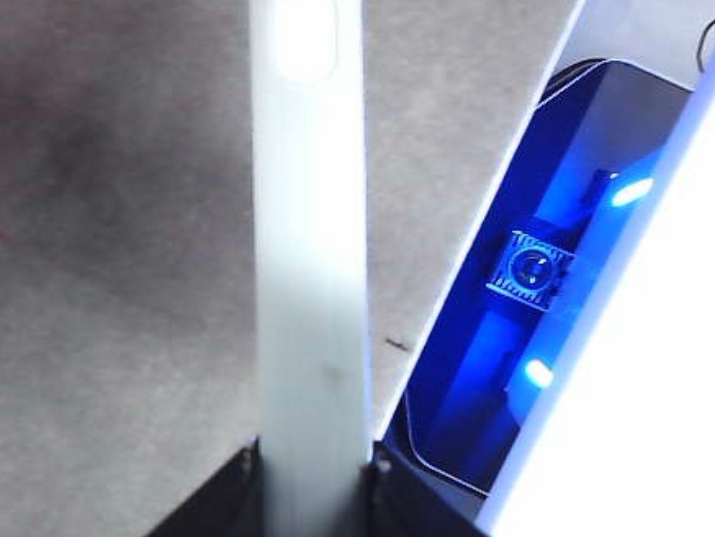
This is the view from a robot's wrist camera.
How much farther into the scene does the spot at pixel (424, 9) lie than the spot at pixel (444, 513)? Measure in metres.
0.150
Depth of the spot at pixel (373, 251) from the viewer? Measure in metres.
0.251
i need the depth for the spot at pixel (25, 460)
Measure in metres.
0.249
